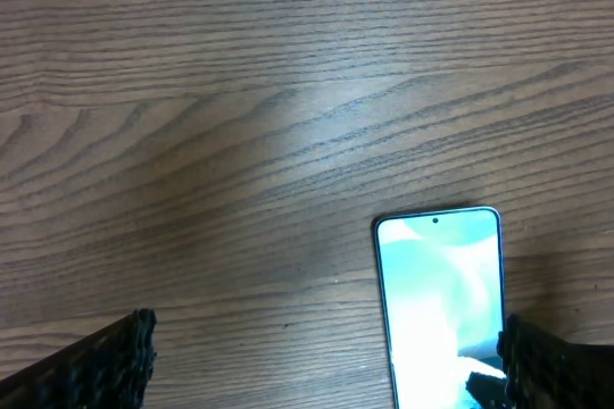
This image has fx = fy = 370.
<question>How far away is the phone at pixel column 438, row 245 from the hand's fingertips in centimeters?</question>
<answer>16.0</answer>
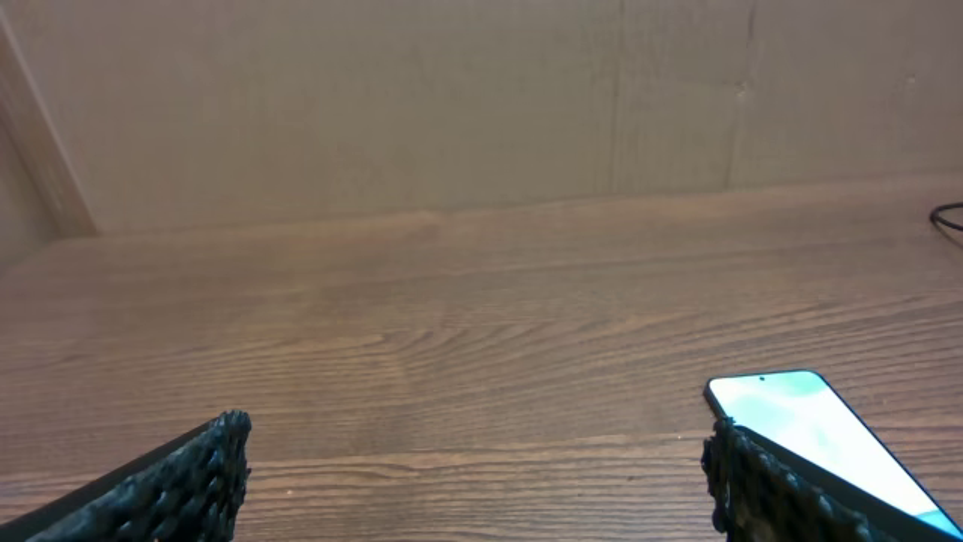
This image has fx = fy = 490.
<question>How far away is the phone from the hand's fingertips in centimeters?</question>
<answer>27.8</answer>
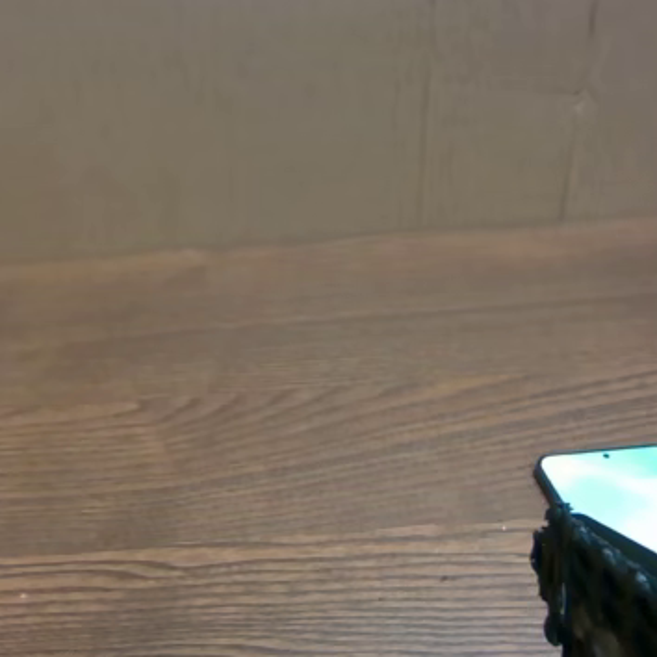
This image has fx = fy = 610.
<question>How far away is the phone from the hand's fingertips in centimeters?</question>
<answer>27.9</answer>
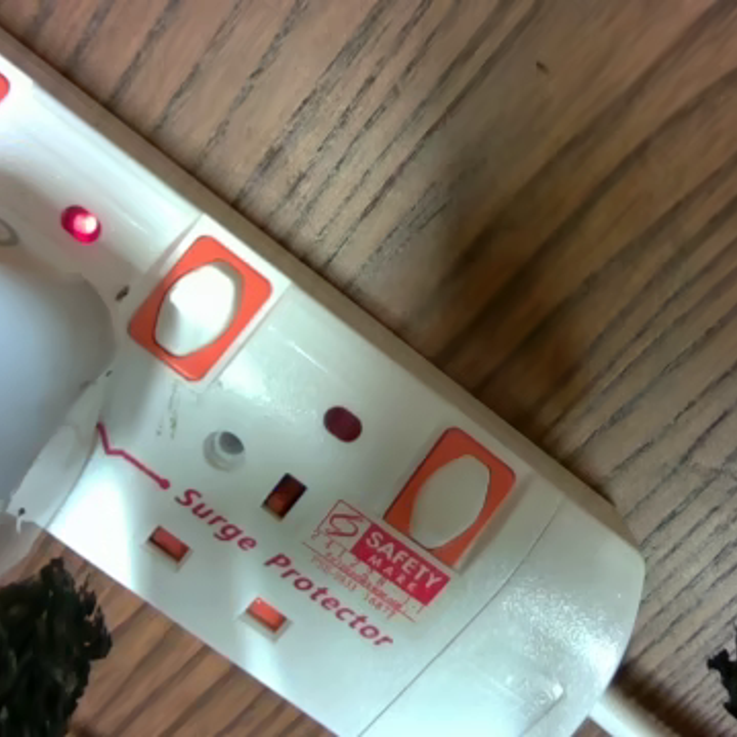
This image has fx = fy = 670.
<question>How far away is the small red light at pixel column 82, row 224 from the hand's fingertips in centimeters?</question>
<answer>8.2</answer>
